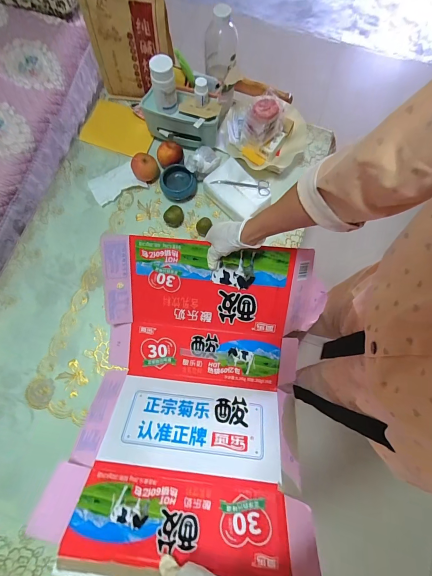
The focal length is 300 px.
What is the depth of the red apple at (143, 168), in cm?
78.5
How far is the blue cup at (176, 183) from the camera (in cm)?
78.7
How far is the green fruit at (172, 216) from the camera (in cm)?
77.4
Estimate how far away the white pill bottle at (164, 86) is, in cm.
67.8
